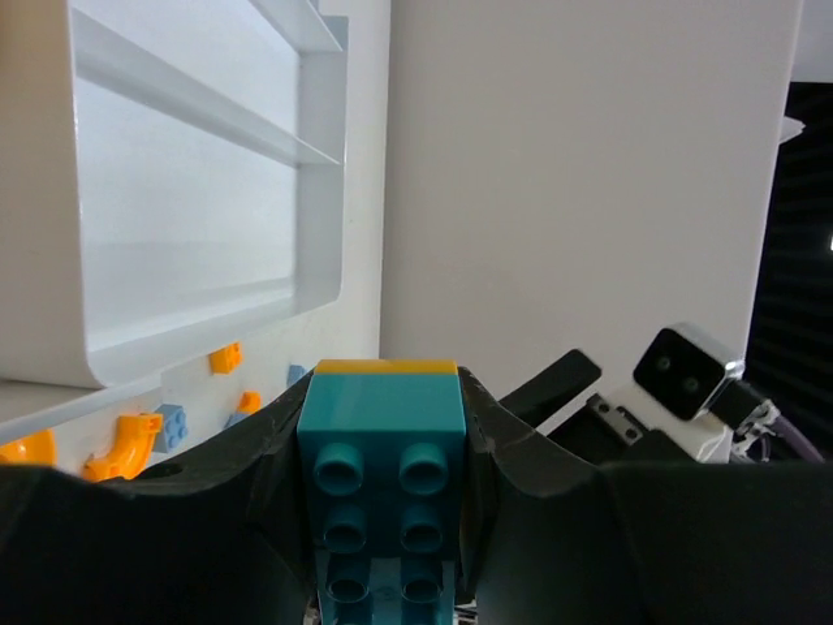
Q1. With respect to the camera, is the teal lego located at <383, 422> moved farther or closer when it's brought to the small light blue brick located at <175, 429>?
A1. Farther

Q2. If the small light blue brick located at <175, 429> were picked up and set down at the teal lego located at <383, 422>, which way would it have moved across the image: left or right?
A2. Right

